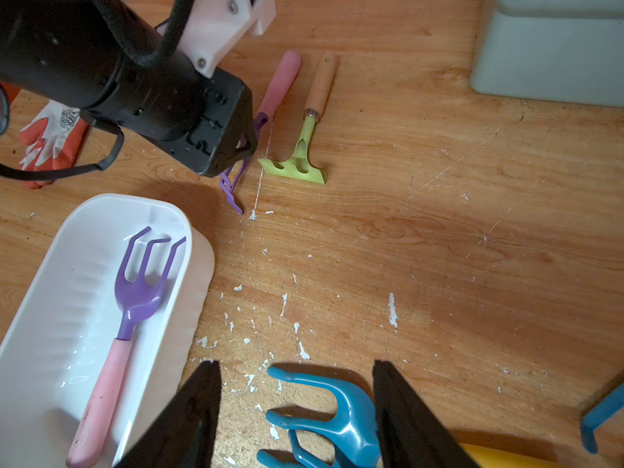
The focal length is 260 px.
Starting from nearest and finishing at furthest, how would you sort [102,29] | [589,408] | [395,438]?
[395,438] → [102,29] → [589,408]

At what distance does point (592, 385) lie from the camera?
0.20m

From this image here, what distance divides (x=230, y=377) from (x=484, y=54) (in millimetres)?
374

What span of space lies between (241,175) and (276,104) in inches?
3.79

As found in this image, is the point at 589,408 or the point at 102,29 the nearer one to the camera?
the point at 102,29

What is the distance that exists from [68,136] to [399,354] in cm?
52.6

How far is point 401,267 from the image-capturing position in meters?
0.26

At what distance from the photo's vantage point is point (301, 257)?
0.901ft

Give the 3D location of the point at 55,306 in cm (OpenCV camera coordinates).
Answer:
(-27.0, 7.1, 26.5)

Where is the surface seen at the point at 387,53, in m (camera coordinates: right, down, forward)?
(0.097, -0.218, 0.337)

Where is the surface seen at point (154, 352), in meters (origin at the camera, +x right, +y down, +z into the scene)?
(-0.129, 0.090, 0.210)

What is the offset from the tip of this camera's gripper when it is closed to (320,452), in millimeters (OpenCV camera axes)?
(10, 120, 125)

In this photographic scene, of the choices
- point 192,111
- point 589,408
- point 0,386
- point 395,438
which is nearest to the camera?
point 395,438

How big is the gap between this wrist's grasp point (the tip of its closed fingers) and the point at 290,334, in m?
0.16

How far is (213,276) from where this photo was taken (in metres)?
0.29

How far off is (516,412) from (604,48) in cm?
27.1

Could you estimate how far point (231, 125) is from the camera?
0.19 meters

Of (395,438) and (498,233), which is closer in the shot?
(395,438)

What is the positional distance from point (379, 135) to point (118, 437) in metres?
0.40

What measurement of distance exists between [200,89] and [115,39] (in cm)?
6.4

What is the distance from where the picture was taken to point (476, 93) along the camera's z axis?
296 millimetres

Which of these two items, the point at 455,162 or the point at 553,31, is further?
the point at 455,162

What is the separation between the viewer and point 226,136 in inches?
7.52

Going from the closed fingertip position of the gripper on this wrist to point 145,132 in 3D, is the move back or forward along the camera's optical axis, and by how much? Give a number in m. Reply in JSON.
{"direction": "forward", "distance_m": 0.071}

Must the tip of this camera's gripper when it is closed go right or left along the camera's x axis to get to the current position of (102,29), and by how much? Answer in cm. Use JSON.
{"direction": "left", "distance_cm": 9.6}

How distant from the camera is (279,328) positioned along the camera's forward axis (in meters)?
0.26

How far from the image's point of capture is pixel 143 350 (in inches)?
10.72
